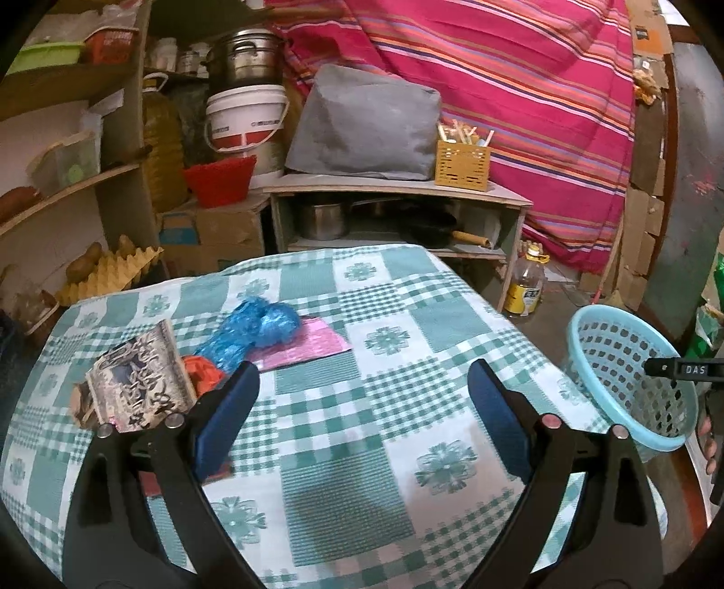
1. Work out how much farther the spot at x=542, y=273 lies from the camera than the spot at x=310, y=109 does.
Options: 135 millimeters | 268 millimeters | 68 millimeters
268 millimeters
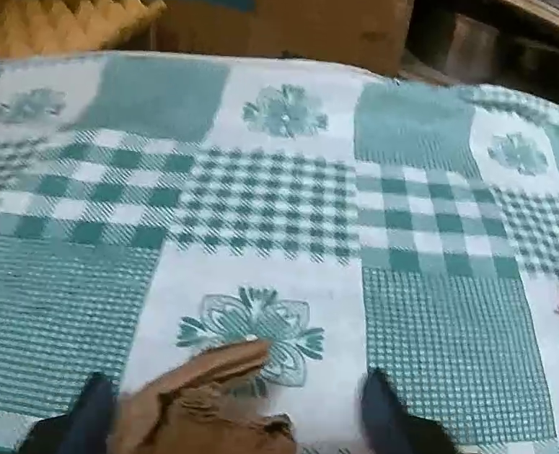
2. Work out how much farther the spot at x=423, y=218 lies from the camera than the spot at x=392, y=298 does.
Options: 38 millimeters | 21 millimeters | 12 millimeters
38 millimeters
